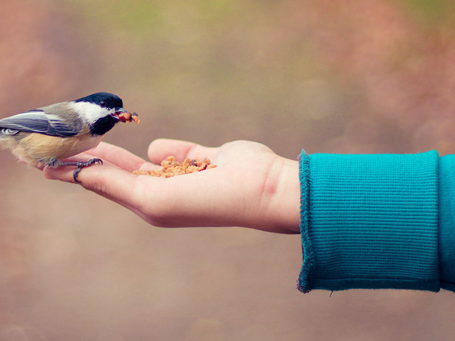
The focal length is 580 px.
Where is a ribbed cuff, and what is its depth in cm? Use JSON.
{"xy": [369, 221], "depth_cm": 35.0}
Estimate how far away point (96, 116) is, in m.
0.453
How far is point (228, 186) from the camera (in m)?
0.387
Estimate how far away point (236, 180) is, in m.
0.390
